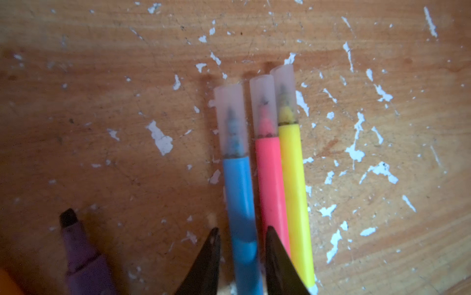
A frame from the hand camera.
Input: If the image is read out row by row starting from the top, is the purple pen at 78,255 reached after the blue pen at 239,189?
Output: yes
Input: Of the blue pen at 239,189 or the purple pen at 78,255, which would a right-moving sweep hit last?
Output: the blue pen
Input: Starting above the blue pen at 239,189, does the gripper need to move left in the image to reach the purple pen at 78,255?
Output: yes
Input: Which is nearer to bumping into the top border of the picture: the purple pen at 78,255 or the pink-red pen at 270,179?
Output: the pink-red pen
